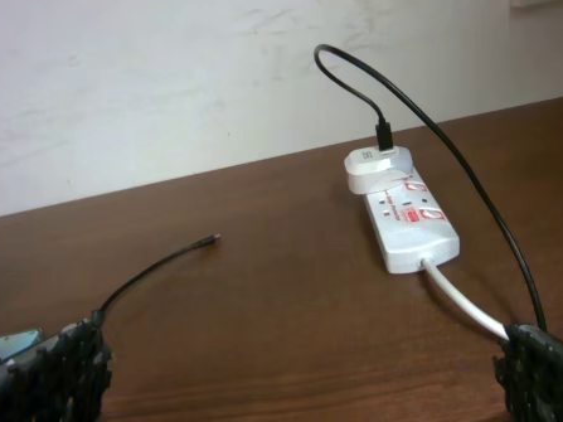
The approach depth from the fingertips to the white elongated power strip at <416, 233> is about 237 mm.
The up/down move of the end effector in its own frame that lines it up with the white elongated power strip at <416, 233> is 107 mm down.
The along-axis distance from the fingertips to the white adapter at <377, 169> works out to 319 mm.
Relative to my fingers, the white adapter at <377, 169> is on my right.
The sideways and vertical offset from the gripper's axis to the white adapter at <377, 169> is 71 mm right and 79 mm down.
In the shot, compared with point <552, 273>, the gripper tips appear lower.
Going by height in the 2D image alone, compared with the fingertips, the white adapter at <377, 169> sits higher.
